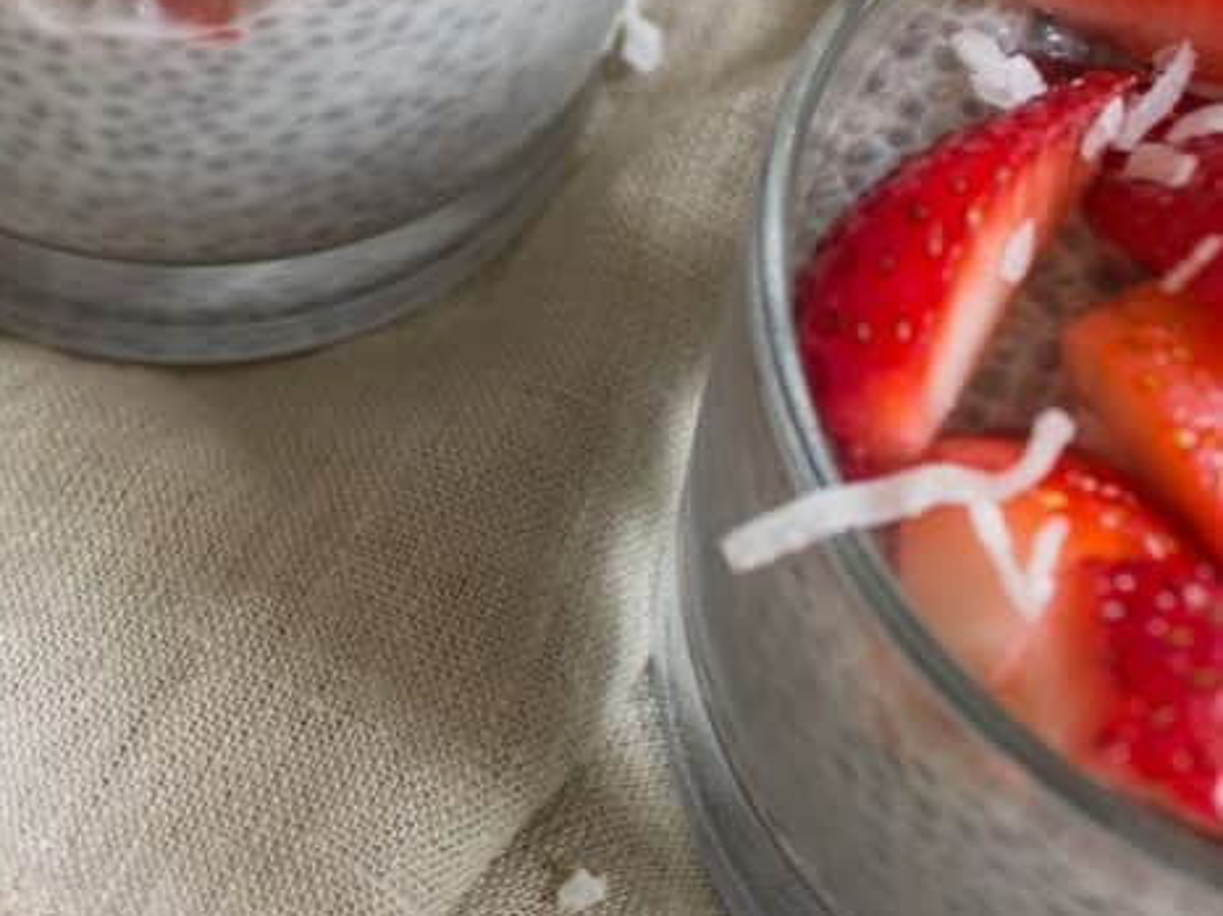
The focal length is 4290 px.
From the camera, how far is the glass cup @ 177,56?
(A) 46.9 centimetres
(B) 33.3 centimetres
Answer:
B
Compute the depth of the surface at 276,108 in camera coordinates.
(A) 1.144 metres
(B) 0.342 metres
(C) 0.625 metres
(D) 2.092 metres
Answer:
B
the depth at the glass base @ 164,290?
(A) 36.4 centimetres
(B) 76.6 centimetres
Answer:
A
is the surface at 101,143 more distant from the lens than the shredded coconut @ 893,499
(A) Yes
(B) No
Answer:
A
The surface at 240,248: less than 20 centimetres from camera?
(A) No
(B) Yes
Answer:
A
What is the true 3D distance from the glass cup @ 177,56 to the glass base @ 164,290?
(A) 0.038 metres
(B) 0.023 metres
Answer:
A
